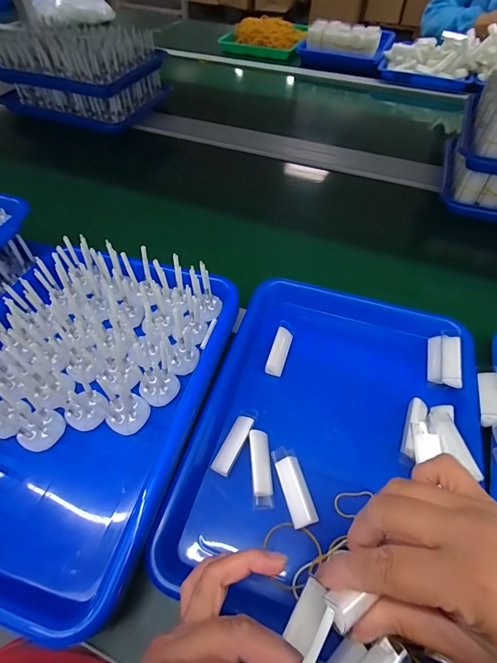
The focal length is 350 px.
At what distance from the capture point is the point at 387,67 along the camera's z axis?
957 millimetres

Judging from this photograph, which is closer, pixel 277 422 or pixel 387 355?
pixel 277 422

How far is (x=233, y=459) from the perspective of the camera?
0.312m

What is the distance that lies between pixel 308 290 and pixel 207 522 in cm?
27.6

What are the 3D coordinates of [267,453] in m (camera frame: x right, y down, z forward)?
(0.017, 0.113, 0.322)

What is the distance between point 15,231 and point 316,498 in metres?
0.437

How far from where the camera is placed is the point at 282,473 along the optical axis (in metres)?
0.309

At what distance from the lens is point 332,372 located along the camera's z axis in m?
0.397

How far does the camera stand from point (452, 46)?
0.895 metres

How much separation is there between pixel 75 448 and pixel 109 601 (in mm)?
127

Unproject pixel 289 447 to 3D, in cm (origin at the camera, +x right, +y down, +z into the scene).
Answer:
(3.9, 11.1, 33.1)

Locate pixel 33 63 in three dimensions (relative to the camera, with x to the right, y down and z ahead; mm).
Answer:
(-427, -532, 688)

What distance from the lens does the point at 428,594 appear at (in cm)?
14.8

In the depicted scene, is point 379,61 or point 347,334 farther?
point 379,61

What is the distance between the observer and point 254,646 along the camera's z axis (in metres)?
0.172

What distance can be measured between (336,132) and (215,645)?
130.4 cm

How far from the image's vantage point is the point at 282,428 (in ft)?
1.137

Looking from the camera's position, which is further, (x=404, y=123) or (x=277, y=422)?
(x=404, y=123)

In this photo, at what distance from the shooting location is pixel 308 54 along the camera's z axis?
1.010 meters

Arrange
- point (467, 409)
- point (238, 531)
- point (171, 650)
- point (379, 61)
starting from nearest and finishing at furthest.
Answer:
point (171, 650)
point (238, 531)
point (467, 409)
point (379, 61)

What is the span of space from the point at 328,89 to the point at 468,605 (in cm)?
124.5

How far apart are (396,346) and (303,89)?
98.7 centimetres

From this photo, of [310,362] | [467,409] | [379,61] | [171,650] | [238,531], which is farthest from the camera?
[379,61]
